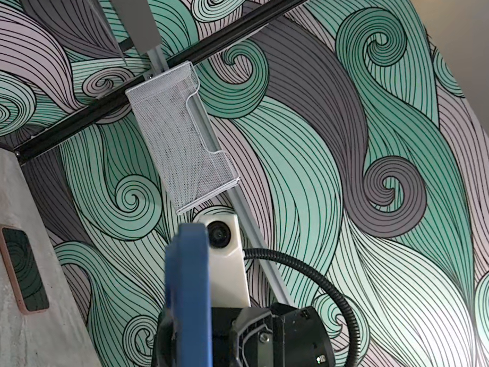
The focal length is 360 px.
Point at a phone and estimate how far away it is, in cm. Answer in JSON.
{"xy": [14, 242], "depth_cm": 63.3}
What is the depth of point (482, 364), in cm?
72.5
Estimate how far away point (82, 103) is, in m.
0.834
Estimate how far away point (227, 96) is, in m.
0.830
